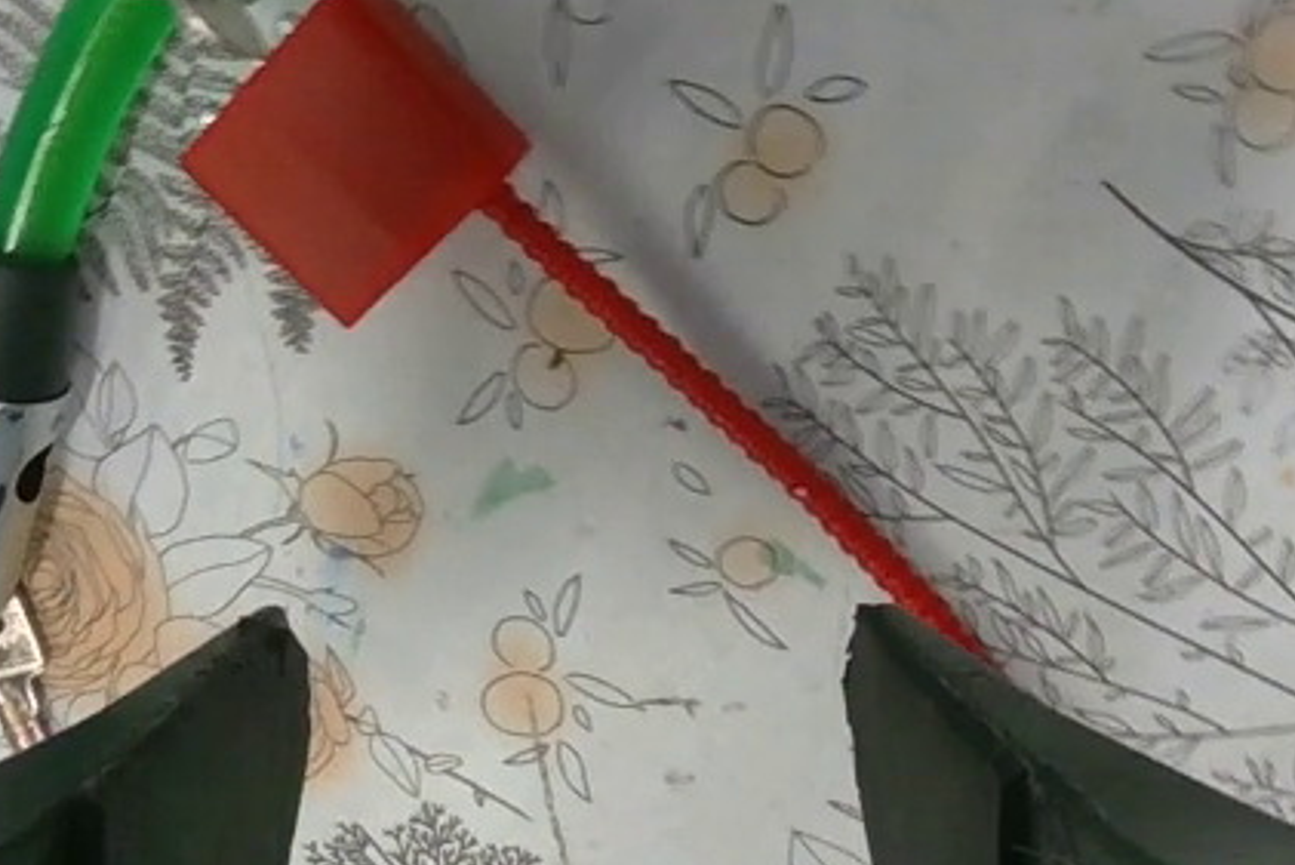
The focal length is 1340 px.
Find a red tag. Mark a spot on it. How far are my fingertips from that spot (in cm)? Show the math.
Where the fingertips would meet: at (574, 635), depth ~ 14.9 cm
Red tag: at (355, 149), depth ~ 16.3 cm
Ahead = object depth - fingertip depth = 16.3 - 14.9 = 1.4 cm
Right of the fingertips ~ -2.7 cm
Down from the fingertips ~ -5.8 cm
Distance = sqrt(ahead**2 + right**2 + down**2) = sqrt(1.4**2 + (-2.7)**2 + (-5.8)**2) = 6.5 cm
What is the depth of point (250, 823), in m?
0.12
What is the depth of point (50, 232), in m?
0.18
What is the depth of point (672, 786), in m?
0.20
